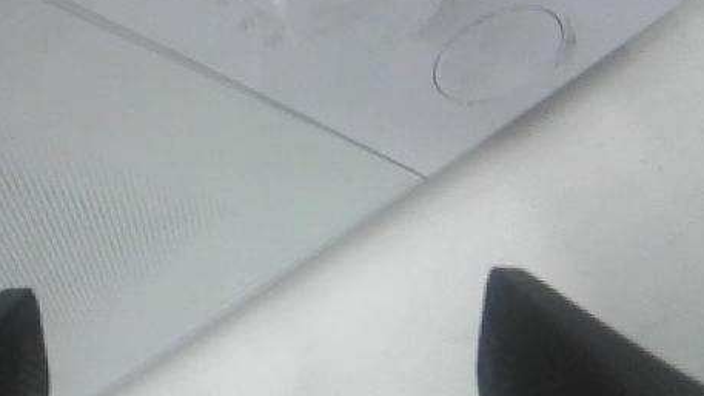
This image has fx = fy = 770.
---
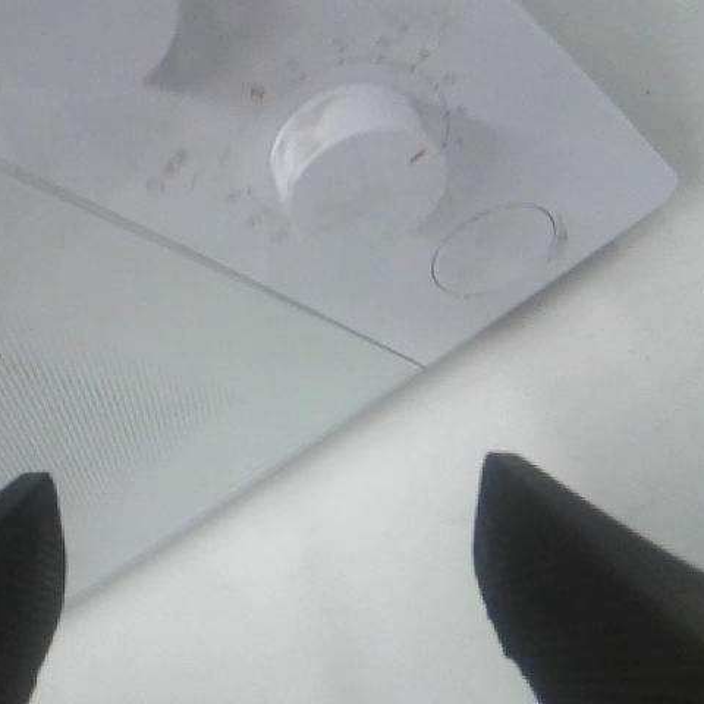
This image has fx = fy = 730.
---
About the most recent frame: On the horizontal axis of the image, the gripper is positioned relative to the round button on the left.
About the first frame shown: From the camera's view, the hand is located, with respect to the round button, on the left.
